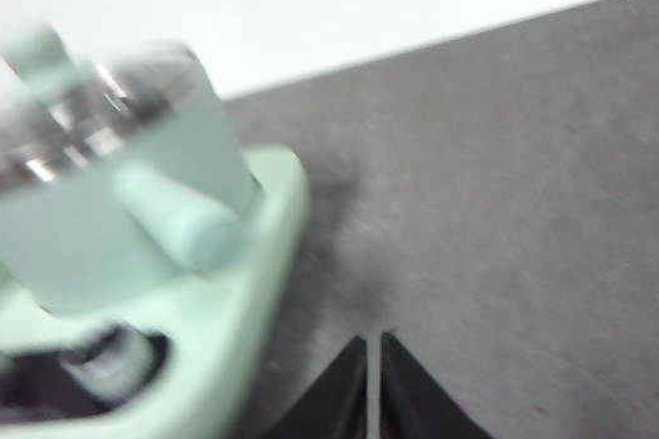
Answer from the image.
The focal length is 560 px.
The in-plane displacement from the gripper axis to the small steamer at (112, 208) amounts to 12.9 cm to the left and 2.4 cm down.
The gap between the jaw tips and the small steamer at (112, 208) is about 20.7 cm.
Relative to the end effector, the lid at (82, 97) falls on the left.
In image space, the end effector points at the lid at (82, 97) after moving up.
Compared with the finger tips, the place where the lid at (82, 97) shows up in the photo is higher.
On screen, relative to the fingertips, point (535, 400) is lower.
